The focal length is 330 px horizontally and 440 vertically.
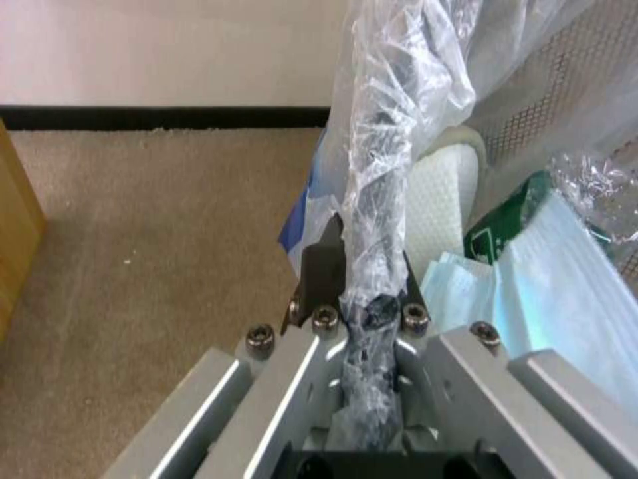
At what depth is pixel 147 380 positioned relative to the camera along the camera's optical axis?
50.1 cm

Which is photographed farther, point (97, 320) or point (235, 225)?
point (235, 225)

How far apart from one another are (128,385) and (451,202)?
0.51 m

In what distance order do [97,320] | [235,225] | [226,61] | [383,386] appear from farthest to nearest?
1. [226,61]
2. [235,225]
3. [97,320]
4. [383,386]

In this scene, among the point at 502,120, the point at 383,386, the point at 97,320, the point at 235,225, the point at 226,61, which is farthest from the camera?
the point at 226,61

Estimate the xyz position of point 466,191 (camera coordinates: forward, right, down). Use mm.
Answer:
(230, 105, -27)

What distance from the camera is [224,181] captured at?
783 millimetres

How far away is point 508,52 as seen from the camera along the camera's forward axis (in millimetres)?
154

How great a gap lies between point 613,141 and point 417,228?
123mm

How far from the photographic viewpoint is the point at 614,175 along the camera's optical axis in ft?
0.65

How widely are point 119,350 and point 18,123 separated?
567mm

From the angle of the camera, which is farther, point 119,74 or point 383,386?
point 119,74

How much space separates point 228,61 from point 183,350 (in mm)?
558

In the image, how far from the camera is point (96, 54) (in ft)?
2.41

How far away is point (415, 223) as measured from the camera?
0.22m

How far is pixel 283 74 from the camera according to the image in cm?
87.5

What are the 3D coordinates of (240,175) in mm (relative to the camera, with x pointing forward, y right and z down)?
(805, -194, -123)

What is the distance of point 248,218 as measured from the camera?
2.386 ft

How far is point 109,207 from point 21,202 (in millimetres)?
139

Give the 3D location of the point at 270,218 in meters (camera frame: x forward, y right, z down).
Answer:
(0.738, -0.108, -0.040)

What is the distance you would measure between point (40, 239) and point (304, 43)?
2.198 feet

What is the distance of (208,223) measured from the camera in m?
0.70

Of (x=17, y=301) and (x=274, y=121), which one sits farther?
(x=274, y=121)
